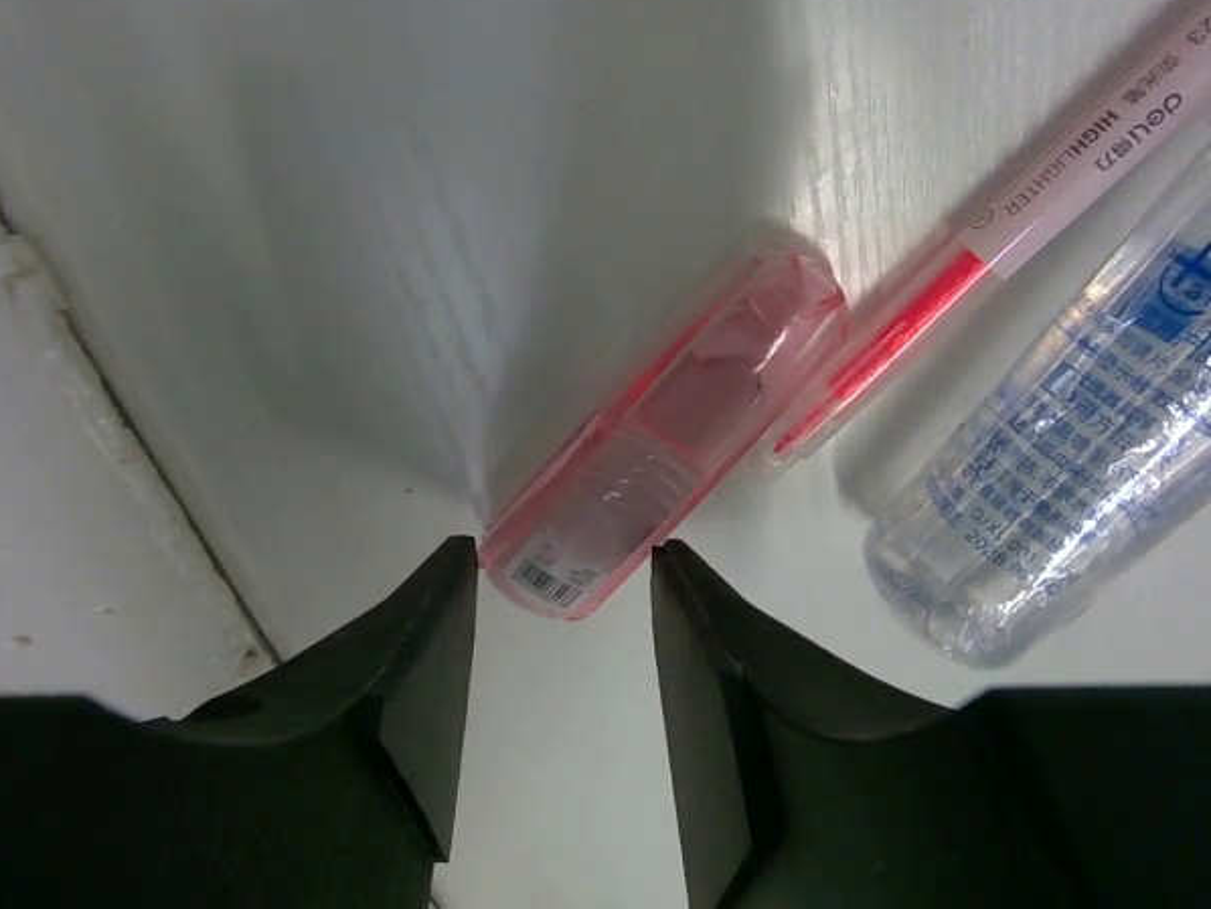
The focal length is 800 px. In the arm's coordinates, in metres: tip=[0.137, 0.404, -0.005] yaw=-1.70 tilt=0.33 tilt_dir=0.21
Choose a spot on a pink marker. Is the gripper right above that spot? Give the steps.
Pink marker: at (665, 424)
Spot straight below the gripper: (563, 542)
Gap right in the picture ~ 0.018 m
Gap up in the picture ~ 0.026 m
Picture right, in the arm's axes = (cos(yaw), sin(yaw)) = (cos(-1.70), sin(-1.70)) = (-0.129, -0.992)
Picture up, in the arm's axes = (-sin(yaw), cos(yaw)) = (0.992, -0.129)
Move = gap right * picture right + gap up * picture up = 0.018 * (-0.129, -0.992) + 0.026 * (0.992, -0.129) = (0.023, -0.021) m
Target = tip + move = (0.137, 0.404) + (0.023, -0.021) = (0.160, 0.383) m
Length of the move = sqrt(0.023**2 + (-0.021)**2) = 0.031 m
Lined up (within 0.02 m)? 0.031 >= 0.02, so no
